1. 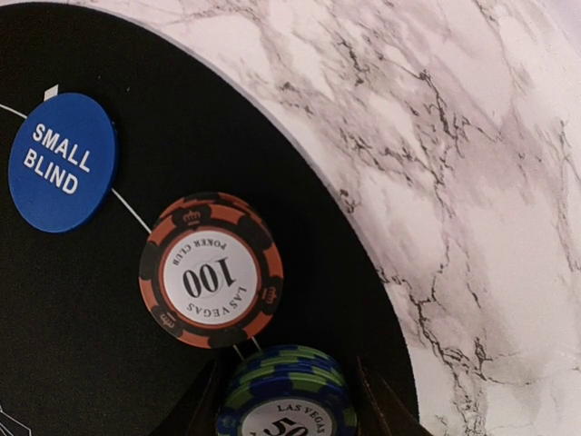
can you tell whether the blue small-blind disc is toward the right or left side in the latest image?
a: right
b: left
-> b
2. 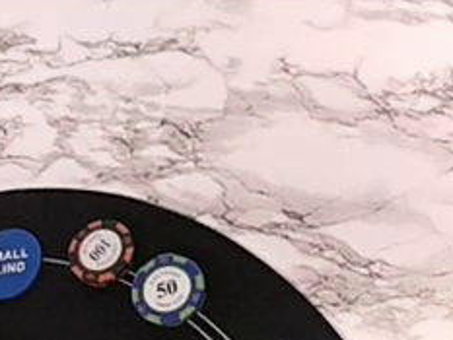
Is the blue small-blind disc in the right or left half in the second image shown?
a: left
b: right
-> a
